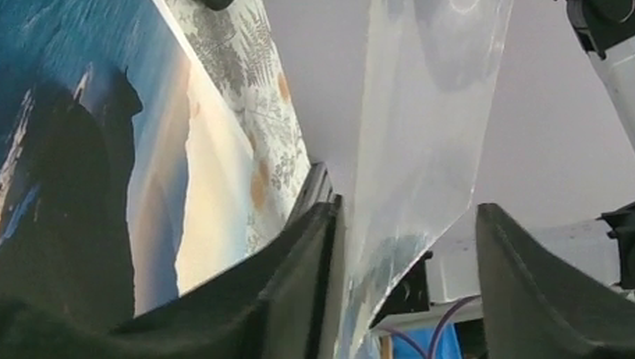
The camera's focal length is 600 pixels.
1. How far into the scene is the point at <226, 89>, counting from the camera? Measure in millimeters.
Approximately 597 mm
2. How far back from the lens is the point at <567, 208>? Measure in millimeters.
Approximately 913 mm
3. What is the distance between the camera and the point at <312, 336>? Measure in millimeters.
Approximately 106 mm
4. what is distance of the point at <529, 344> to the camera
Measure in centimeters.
Approximately 7.4 cm
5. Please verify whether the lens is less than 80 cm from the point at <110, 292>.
Yes
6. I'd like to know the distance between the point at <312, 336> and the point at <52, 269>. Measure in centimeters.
Approximately 24.5 cm
